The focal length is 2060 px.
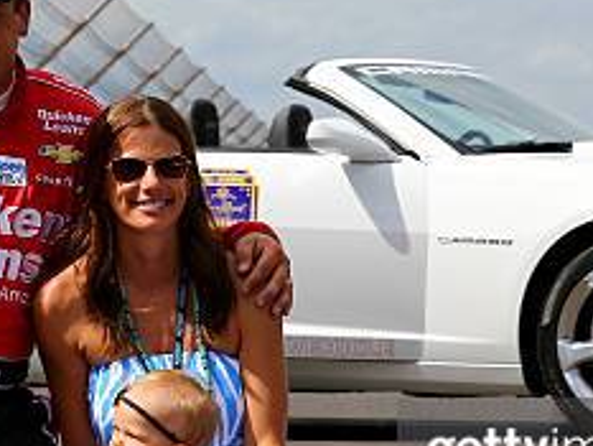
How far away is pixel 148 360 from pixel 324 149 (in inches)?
134

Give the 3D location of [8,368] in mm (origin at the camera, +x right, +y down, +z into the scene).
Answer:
(-651, 328, 4651)

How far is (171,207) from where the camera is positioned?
4559 millimetres

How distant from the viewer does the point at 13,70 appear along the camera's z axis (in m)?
4.78

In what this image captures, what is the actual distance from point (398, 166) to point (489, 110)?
0.67 m

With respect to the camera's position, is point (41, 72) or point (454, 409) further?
point (454, 409)

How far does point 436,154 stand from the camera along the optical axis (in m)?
8.05

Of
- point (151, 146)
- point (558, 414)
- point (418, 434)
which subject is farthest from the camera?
point (558, 414)

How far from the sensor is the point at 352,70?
336 inches

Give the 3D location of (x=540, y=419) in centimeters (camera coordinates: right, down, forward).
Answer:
(88, 71, 745)

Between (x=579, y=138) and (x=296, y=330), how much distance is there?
143cm

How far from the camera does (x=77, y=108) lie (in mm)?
4830

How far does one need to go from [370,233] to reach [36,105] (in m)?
3.35

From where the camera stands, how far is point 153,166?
4546 millimetres

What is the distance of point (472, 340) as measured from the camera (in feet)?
25.8

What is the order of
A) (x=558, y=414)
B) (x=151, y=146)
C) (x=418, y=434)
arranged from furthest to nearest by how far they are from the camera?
1. (x=558, y=414)
2. (x=418, y=434)
3. (x=151, y=146)

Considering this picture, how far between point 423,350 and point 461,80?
4.65 ft

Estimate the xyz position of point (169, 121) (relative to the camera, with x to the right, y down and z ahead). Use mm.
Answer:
(-286, -228, 4641)

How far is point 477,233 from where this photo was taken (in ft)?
25.7

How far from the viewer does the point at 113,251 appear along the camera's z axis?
465 cm

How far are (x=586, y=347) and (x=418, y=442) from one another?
2225 mm

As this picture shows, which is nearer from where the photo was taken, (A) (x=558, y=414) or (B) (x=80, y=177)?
(B) (x=80, y=177)
